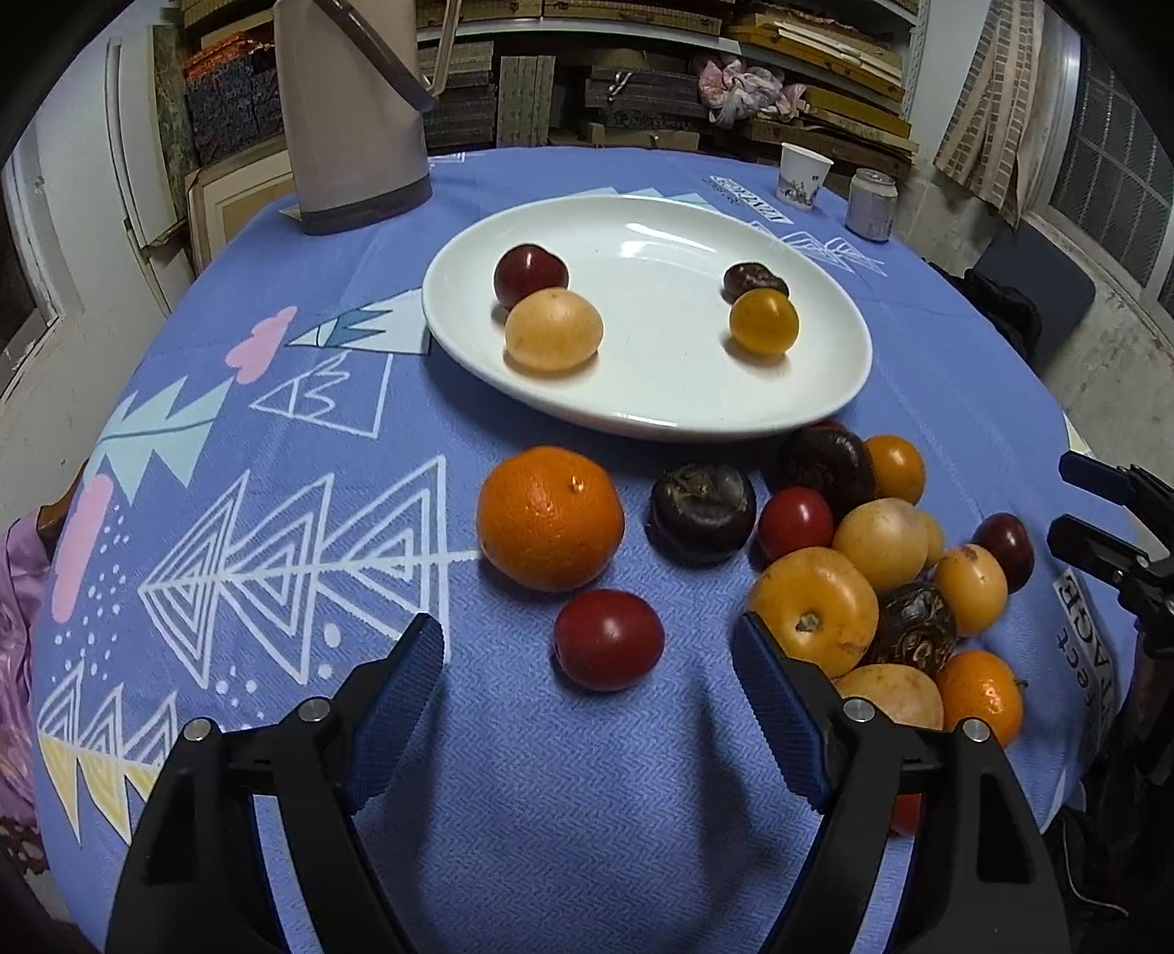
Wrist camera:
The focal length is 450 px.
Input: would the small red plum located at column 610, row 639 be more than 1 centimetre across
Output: Yep.
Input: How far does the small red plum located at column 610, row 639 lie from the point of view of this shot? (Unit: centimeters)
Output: Around 12.1 centimetres.
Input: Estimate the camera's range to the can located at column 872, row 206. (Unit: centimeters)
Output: Around 39.1 centimetres.
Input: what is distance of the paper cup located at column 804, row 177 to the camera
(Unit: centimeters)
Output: Around 42.0 centimetres.
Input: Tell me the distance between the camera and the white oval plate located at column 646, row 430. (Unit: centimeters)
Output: Around 15.9 centimetres.
